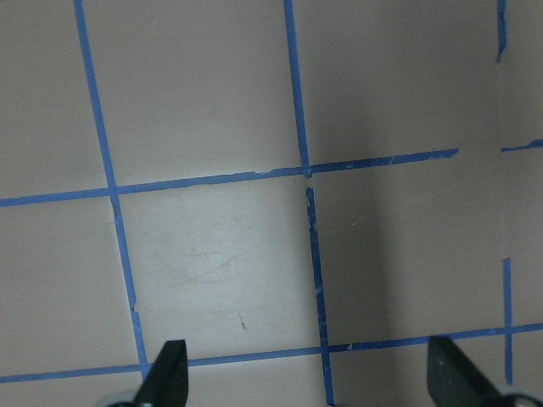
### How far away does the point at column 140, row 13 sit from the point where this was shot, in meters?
Somewhere near 0.453 meters.

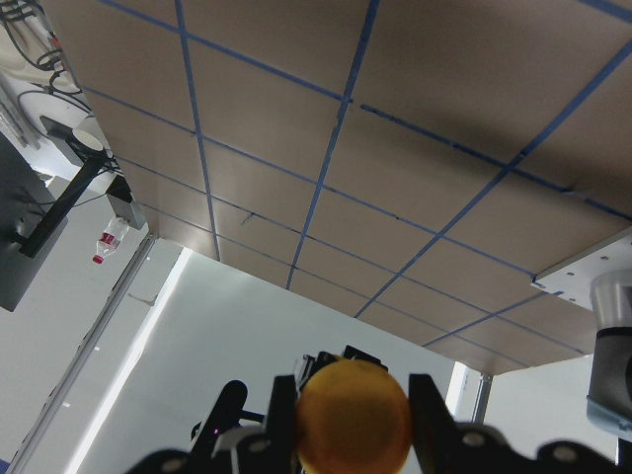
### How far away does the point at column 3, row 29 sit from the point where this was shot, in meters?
Somewhere near 0.866 meters.

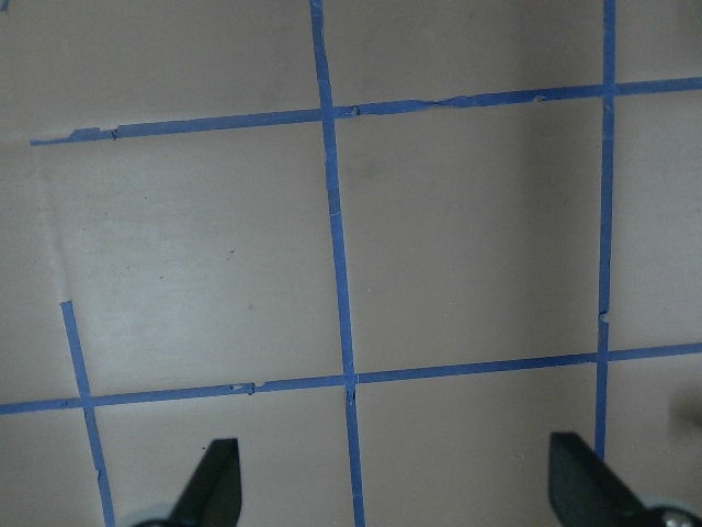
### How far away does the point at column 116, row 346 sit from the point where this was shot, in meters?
Somewhere near 0.464 meters.

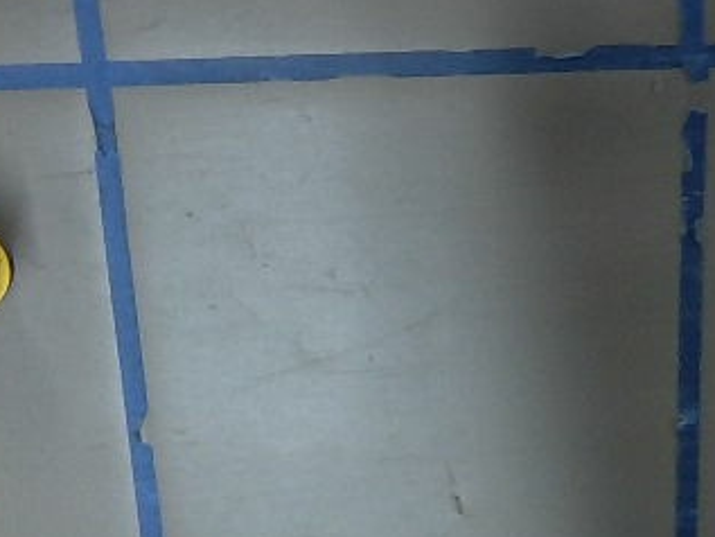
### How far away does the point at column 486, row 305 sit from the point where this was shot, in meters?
Somewhere near 0.443 meters.

